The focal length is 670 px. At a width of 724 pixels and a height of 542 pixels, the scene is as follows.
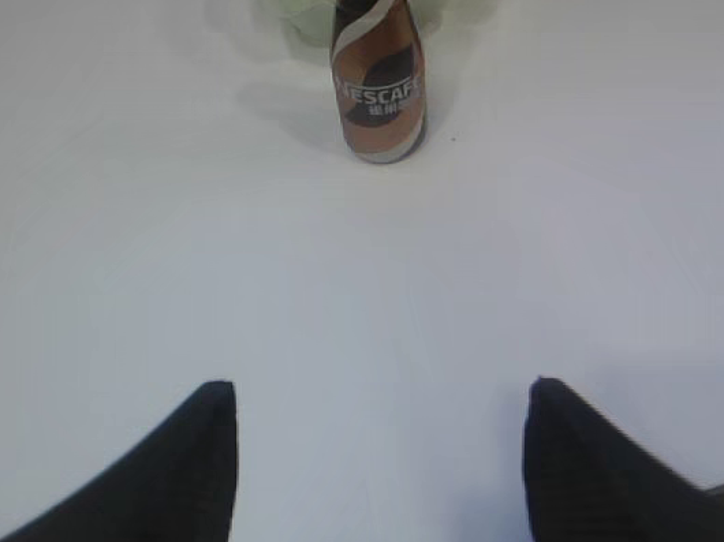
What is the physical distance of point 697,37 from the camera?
0.489m

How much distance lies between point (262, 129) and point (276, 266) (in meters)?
0.125

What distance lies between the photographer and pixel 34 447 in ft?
1.202

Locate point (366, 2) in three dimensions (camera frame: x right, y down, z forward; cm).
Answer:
(0.3, -14.5, 35.9)

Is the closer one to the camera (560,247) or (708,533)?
(708,533)

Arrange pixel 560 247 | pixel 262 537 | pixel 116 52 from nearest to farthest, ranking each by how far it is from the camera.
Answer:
1. pixel 262 537
2. pixel 560 247
3. pixel 116 52

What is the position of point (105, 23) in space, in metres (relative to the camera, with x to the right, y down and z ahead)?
(-0.221, -0.214, 0.582)

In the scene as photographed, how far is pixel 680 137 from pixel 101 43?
458 millimetres

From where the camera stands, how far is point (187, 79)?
525 millimetres

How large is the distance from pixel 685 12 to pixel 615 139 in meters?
0.150

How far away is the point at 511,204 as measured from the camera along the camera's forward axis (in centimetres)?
42.0

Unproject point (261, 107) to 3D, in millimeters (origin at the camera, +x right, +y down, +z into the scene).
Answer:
(-75, -122, 498)

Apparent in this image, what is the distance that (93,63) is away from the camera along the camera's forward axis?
550 millimetres

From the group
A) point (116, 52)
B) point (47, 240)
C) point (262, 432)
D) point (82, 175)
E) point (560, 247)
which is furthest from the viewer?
point (116, 52)

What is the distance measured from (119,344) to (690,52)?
43.5cm

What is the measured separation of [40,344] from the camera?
0.402 metres

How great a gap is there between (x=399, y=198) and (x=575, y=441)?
13.61 inches

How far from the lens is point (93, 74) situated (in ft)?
1.779

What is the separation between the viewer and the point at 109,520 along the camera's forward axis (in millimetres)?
76

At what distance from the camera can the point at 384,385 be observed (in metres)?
0.361

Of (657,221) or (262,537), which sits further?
(657,221)

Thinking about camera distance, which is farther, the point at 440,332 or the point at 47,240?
the point at 47,240

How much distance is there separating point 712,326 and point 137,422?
0.311 meters
